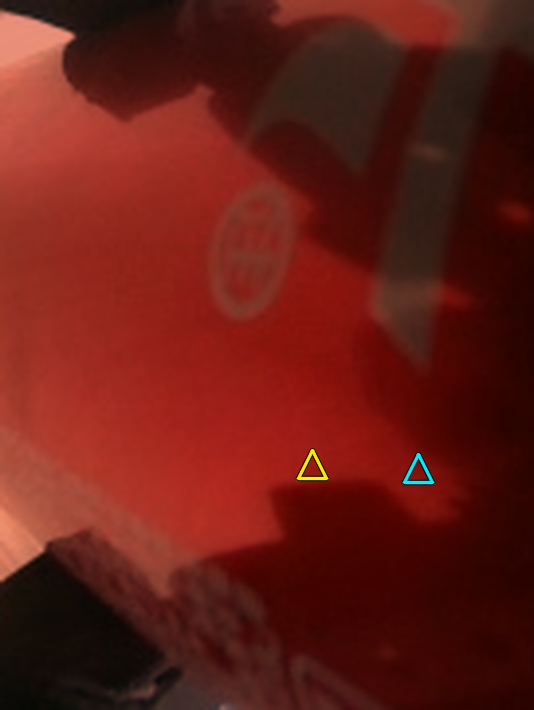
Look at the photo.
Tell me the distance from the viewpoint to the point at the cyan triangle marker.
3.7 centimetres
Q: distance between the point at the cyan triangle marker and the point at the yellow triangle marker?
0.6 centimetres
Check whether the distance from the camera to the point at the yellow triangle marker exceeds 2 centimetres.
Yes
